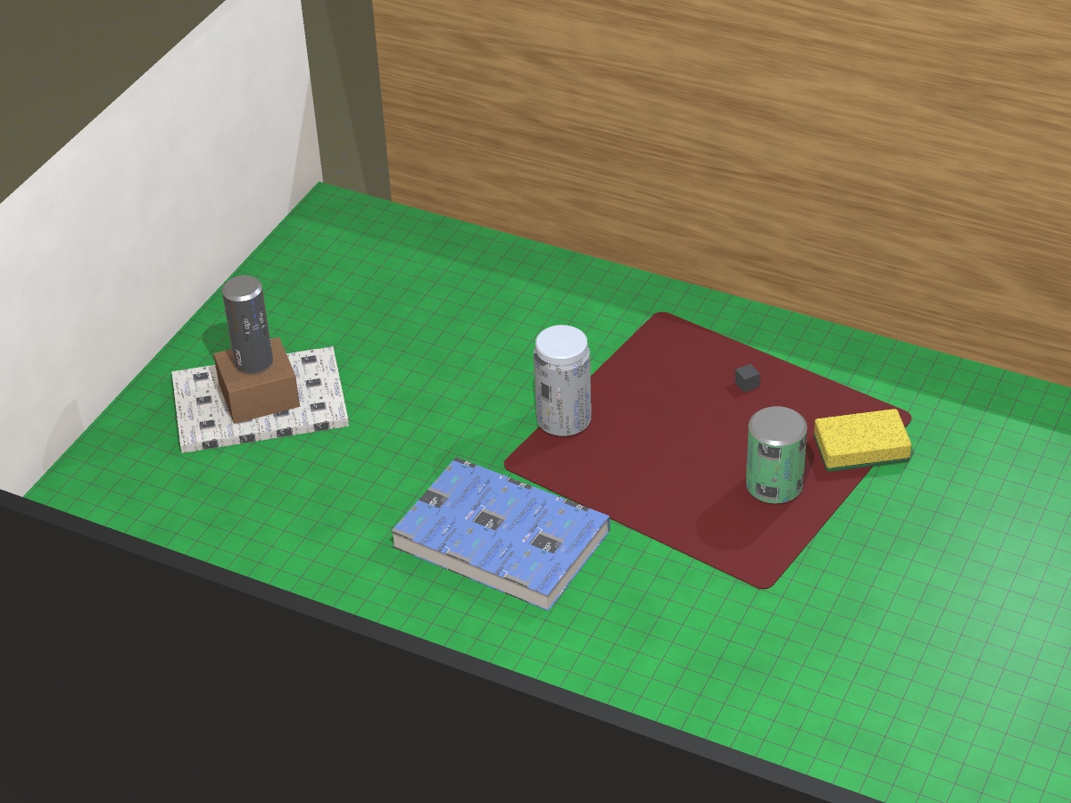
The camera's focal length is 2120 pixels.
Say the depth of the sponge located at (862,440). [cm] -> 278
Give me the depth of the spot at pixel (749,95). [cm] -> 313
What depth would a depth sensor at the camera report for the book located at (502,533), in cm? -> 268
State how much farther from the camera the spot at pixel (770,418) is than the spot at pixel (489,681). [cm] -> 68
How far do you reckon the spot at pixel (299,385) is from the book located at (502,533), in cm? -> 42
